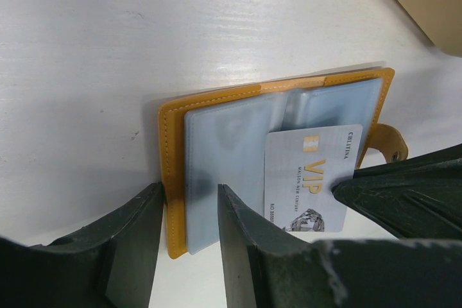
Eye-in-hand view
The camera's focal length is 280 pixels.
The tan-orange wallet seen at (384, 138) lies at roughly 20 centimeters from the camera.
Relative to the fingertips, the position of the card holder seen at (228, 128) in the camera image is higher.
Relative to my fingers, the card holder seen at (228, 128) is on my right.
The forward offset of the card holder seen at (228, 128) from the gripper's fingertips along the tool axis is 2 centimeters.
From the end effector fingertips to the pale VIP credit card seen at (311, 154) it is 7 centimeters.
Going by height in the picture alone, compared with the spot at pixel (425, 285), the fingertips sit higher.
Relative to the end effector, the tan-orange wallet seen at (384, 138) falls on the right.
